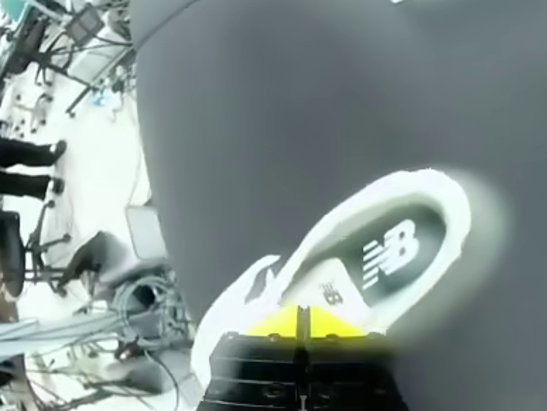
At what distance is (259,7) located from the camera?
0.34m

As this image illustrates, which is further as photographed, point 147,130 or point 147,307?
point 147,307

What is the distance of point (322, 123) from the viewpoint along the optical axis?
0.936 feet

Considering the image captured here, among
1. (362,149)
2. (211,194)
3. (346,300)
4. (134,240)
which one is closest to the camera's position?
(346,300)

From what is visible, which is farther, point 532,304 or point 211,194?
point 211,194

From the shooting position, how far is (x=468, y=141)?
0.23 meters

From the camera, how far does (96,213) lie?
5.100 feet

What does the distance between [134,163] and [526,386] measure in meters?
1.66

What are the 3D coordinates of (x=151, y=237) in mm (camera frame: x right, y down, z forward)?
(-464, 124, 1066)

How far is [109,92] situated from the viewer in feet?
5.15

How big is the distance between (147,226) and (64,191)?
1.25 meters

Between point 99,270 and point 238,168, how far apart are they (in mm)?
1019

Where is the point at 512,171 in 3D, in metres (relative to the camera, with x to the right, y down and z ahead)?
(0.219, -0.030, 0.209)

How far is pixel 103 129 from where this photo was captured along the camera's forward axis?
1.61 meters

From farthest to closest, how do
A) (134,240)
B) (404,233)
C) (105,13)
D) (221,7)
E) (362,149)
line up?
(105,13)
(134,240)
(221,7)
(362,149)
(404,233)

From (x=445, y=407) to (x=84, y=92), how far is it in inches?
93.53

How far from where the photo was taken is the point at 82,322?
2.539 feet

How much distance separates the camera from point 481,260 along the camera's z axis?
0.21m

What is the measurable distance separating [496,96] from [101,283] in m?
1.29

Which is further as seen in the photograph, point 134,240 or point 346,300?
point 134,240

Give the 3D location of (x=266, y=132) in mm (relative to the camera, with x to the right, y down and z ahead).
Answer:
(-8, -77, 309)

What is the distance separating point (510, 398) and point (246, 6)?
573mm

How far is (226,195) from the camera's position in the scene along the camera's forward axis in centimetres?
31.9
